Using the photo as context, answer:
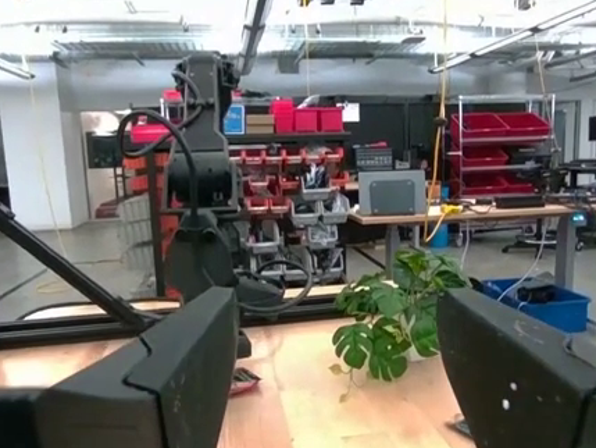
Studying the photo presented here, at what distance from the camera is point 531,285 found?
2.801 meters

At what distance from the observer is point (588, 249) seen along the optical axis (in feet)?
14.875

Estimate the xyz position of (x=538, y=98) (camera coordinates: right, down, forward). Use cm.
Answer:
(266.6, -139.7, 497.7)

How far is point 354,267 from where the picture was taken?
12.195 feet

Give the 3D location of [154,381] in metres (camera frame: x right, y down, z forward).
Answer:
(-0.019, 0.021, 0.060)

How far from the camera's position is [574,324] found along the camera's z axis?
103.99 inches

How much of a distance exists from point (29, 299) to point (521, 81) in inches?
210.81

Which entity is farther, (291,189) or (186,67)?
(291,189)

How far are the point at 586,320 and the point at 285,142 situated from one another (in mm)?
2104

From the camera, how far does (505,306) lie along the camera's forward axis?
0.090 metres

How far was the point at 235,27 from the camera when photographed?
4.803 m

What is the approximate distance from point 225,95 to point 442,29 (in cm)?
495.8

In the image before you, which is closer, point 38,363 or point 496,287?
point 38,363

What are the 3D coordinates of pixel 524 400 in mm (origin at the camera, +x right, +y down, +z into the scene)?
(36, 28, 72)

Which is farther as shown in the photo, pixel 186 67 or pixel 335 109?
pixel 335 109

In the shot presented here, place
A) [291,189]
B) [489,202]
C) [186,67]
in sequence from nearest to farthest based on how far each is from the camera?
[186,67] → [291,189] → [489,202]

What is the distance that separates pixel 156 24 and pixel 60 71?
126.3cm

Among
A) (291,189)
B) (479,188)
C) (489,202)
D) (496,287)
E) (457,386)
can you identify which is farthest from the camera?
(479,188)

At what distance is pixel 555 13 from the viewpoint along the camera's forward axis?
4697mm

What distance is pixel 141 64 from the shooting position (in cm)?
497.9

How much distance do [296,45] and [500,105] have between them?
2.398 m

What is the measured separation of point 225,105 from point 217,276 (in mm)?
297

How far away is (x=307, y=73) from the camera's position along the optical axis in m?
5.001
